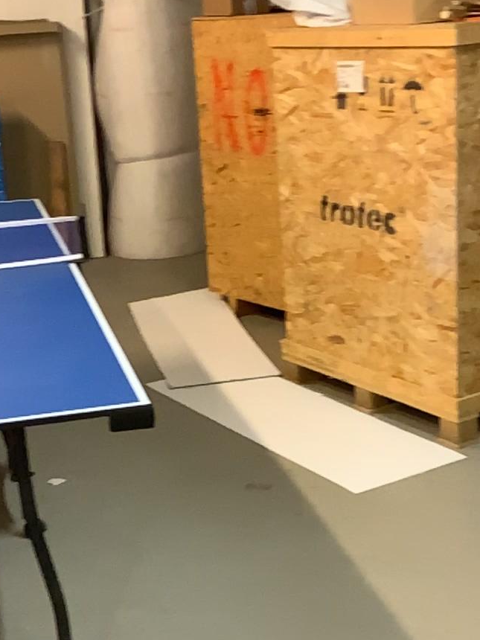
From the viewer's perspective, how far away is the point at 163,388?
4708 mm

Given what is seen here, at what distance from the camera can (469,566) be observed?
3.18m

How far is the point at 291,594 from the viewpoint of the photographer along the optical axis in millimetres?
3095

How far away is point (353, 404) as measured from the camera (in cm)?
443

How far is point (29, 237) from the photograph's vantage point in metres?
3.66

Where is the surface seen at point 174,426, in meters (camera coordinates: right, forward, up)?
(-0.24, 4.31, -0.39)

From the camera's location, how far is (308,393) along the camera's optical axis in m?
4.56

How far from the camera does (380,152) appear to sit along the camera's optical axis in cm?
403

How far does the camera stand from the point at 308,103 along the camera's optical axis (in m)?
4.37

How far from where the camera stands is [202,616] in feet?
9.85
